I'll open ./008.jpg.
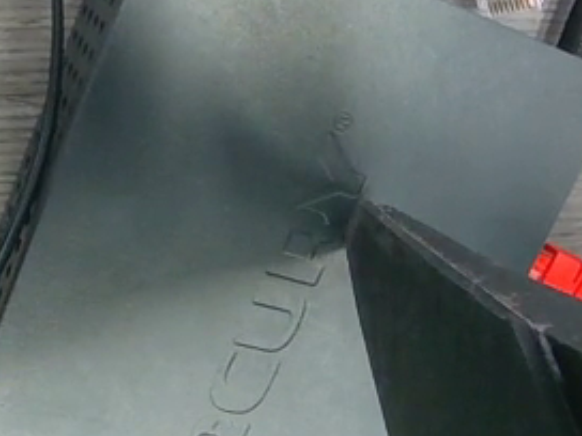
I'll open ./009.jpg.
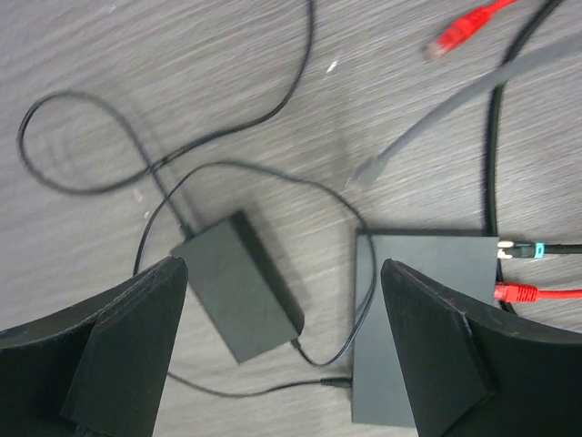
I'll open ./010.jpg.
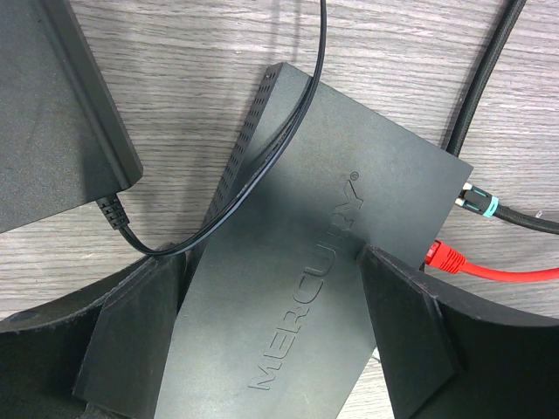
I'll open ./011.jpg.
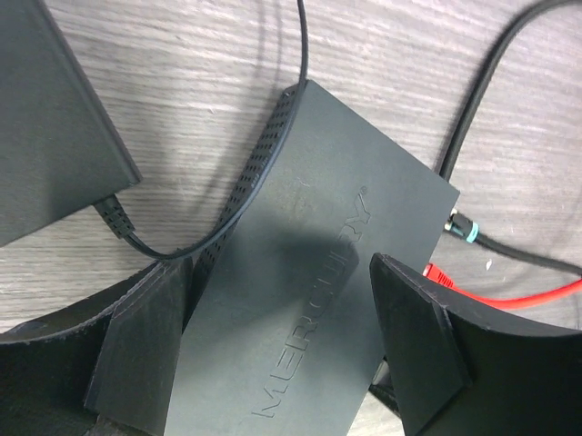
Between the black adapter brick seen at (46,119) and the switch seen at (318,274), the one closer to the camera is the black adapter brick.
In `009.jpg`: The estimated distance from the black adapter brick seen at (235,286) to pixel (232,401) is 0.132 metres.
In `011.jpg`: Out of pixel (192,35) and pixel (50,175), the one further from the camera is pixel (192,35).
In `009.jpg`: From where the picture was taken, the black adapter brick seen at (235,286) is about 0.265 metres away.
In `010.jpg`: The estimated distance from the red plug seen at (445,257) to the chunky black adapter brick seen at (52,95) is 0.178 metres.
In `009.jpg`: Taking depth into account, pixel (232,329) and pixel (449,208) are 0.189 metres apart.
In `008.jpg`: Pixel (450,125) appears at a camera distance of 0.158 metres.
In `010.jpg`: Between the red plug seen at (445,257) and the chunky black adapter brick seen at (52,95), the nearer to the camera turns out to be the chunky black adapter brick.
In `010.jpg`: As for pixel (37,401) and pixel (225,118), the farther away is pixel (225,118).
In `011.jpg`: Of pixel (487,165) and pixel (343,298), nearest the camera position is pixel (343,298).
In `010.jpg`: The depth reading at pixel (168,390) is 0.147 metres.
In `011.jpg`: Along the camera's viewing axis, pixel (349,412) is 0.171 metres out.
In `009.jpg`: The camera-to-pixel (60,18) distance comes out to 0.277 metres.
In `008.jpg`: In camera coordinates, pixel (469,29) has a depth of 0.151 metres.
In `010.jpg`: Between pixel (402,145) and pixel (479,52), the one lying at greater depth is pixel (479,52).
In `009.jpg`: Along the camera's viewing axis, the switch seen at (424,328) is 0.102 metres out.
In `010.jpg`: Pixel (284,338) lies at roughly 0.153 metres from the camera.
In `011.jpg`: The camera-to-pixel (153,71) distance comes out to 0.138 metres.
